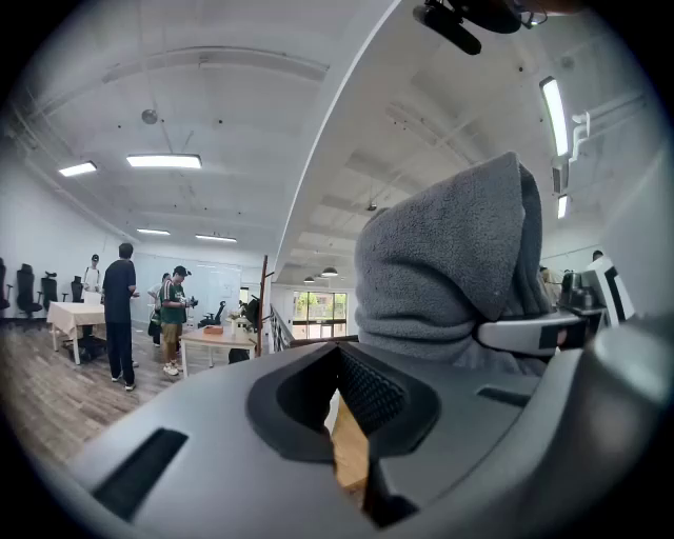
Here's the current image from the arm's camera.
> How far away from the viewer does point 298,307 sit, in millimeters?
6284 millimeters.
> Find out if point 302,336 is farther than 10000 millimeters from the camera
No.
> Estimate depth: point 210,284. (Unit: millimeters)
4162 millimeters.
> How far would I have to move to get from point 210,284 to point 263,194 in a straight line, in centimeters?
335.4 centimeters.
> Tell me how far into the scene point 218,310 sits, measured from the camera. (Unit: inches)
162.9 inches.
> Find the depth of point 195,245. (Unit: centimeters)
399.1 centimeters.
